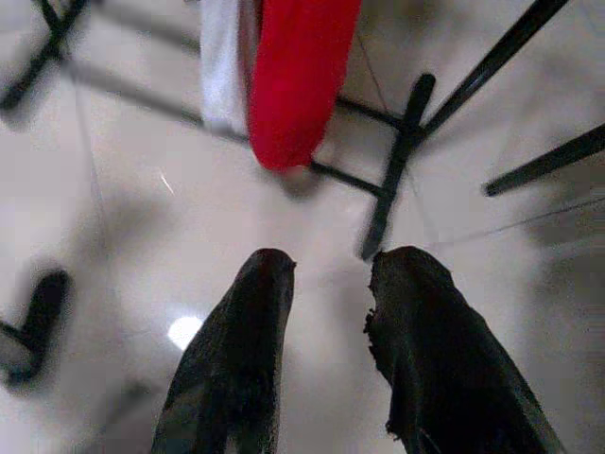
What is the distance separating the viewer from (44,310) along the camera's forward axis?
2.060 feet

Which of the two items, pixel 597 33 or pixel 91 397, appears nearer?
pixel 91 397

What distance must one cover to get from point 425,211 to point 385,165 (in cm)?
11.4

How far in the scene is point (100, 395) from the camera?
616mm

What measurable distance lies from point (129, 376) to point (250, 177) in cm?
39.2

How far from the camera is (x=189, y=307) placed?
2.121 ft

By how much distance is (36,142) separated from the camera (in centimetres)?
67.3

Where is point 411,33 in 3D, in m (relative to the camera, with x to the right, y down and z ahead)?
(0.227, -0.391, 0.786)

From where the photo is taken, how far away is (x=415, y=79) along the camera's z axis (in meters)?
0.759

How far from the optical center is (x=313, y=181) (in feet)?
2.263

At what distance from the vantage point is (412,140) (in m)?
0.686

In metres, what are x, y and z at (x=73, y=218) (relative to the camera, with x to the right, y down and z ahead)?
(-0.399, -0.007, 0.658)

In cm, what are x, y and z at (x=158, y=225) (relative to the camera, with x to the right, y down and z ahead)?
(-25.3, 0.6, 66.5)

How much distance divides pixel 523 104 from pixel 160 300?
810 mm

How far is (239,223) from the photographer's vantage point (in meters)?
0.672

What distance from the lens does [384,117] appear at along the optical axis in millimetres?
725

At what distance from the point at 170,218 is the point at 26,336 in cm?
29.5

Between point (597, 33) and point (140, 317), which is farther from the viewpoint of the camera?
point (597, 33)

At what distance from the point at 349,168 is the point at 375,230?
124 millimetres

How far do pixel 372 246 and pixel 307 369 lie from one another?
0.236 meters
